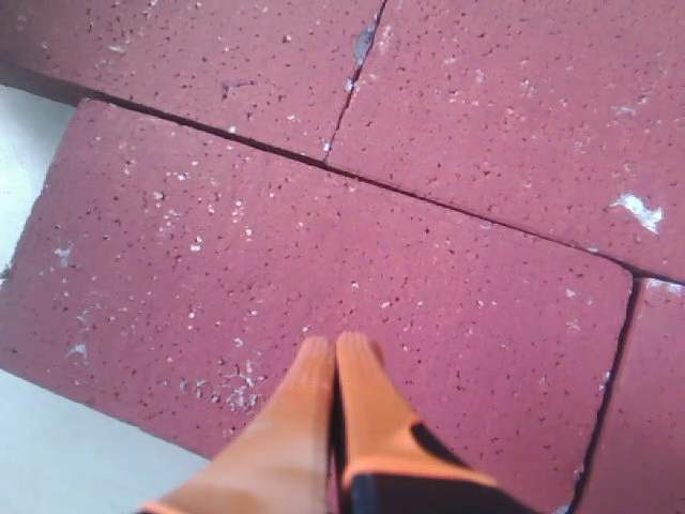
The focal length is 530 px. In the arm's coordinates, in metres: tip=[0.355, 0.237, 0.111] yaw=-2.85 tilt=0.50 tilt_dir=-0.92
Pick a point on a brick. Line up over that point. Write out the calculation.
Brick: pixel (184, 252)
Spot straight below the gripper: (375, 343)
Gap right in the picture ≈ -0.077 m
Gap up in the picture ≈ 0.035 m
Picture right, in the arm's axes = (cos(yaw), sin(yaw)) = (cos(-2.85), sin(-2.85)) = (-0.958, -0.287)
Picture up, in the arm's axes = (-sin(yaw), cos(yaw)) = (0.287, -0.958)
Move = gap right × picture right + gap up × picture up = -0.077 × (-0.958, -0.287) + 0.035 × (0.287, -0.958) = (0.084, -0.011) m
New position = tip + move = (0.355, 0.237) + (0.084, -0.011) = (0.439, 0.226) m
Length of the move = √(0.084² + (-0.011)²) = 0.085 m
Lined up before moving (within 0.02 m)? 0.085 ≥ 0.02, so no
